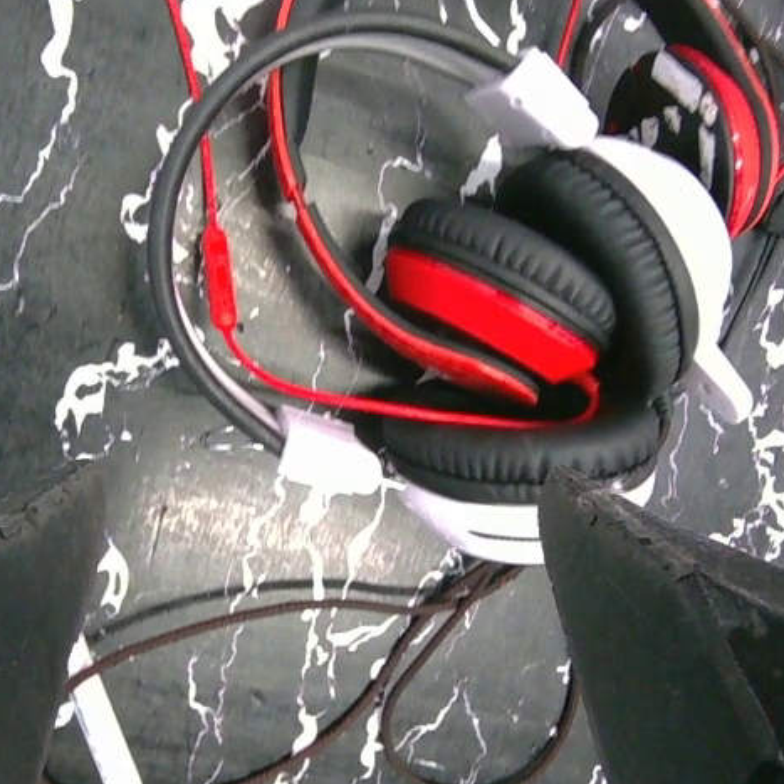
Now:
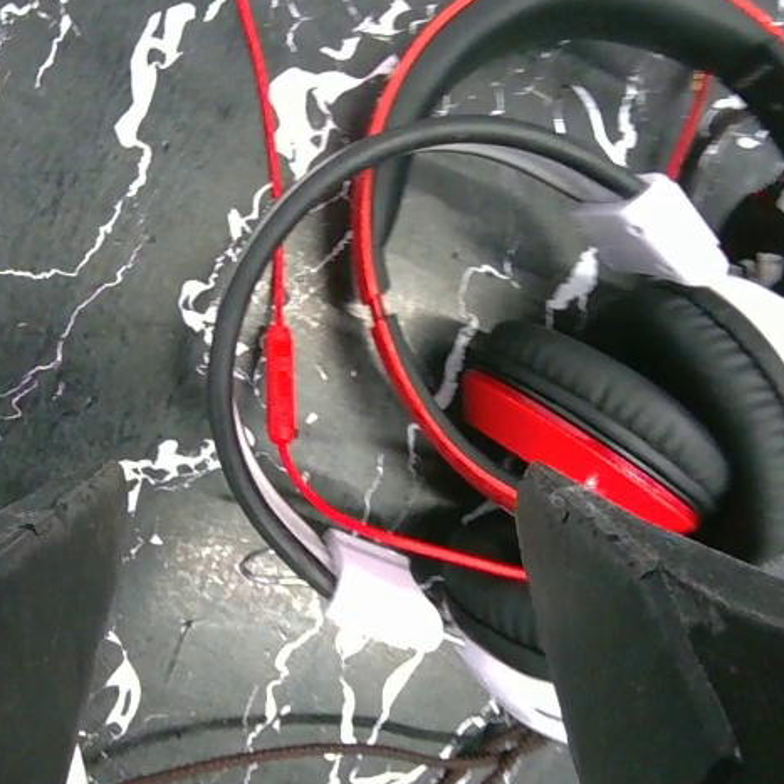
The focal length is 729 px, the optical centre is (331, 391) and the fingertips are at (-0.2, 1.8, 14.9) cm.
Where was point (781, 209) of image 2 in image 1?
[653, 77]
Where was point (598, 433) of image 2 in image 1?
[501, 285]
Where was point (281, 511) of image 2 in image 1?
[239, 396]
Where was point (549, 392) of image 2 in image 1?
[455, 253]
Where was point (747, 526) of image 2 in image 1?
[639, 356]
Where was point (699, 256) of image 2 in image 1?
[574, 120]
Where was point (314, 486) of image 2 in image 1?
[265, 369]
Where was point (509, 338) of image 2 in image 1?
[418, 213]
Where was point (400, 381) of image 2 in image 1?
[329, 268]
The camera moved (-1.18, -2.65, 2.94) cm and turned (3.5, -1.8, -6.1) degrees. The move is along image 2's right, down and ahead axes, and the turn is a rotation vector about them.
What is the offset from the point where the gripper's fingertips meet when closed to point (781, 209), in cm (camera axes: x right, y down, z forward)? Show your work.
In image 1: (653, 77)
Lens distortion: small
Corrected for the turn = (653, 77) rotated by (-3.5, 1.8, 6.1) degrees = (702, 161)
Disparity in x = 702 − 781 = -79 px
Pixels from centre = 702 − 331 = 371 px
Depth = (focal length × move right − pixels from centre × move ahead) ÷ disparity = (729 × (-1.18) − 371 × 2.94) ÷ (-79) = (-860.22 − 1090.74) ÷ (-79) = -1950.96 ÷ (-79) = 24.7 cm
Right of the camera ≈ 15.5 cm
Down from the camera ≈ -6.3 cm
Offset = (right, down, depth) − fingertips = (15.5, -6.3, 24.7) − (-0.2, 1.8, 14.9) = (15.7, -8.1, 9.8) cm
Is that point where the fingertips would close? no
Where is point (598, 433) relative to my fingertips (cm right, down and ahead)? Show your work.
In image 1: (501, 285)
Lens distortion: small
Corrected for the turn = (501, 285) rotated by (-3.5, 1.8, 6.1) degrees = (532, 349)
Disparity in y = 349 − 433 = -84 px
Pixels from centre = 349 − 391 = -42 px
Depth = (focal length × move down − pixels from centre × move ahead) ÷ disparity = (729 × (-2.65) − (-42) × 2.94) ÷ (-84) = (-1931.85 − (-123.48)) ÷ (-84) = -1808.37 ÷ (-84) = 21.5 cm
Right of the camera = (x − centre x) × depth ÷ focal length = (598 − 331) × 21.5 ÷ 729 = 7.9 cm
Down from the camera = (y − centre y) × depth ÷ focal length = (433 − 391) × 21.5 ÷ 729 = 1.2 cm
Offset = (right, down, depth) − fingertips = (7.9, 1.2, 21.5) − (-0.2, 1.8, 14.9) = (8.1, -0.6, 6.6) cm
Is that point where the fingertips would close? no
